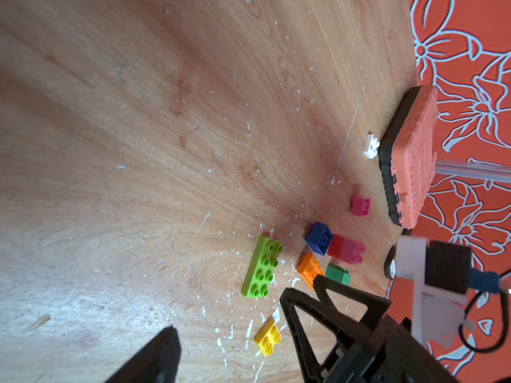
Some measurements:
Relative to my fingers, the yellow lego brick at (268, 338) is on my left.
Distance from the fingertips to the blue brick at (319, 236): 226 millimetres.
Depth-wise, along the approach, the yellow lego brick at (268, 338) lies in front of the fingers by 135 millimetres.
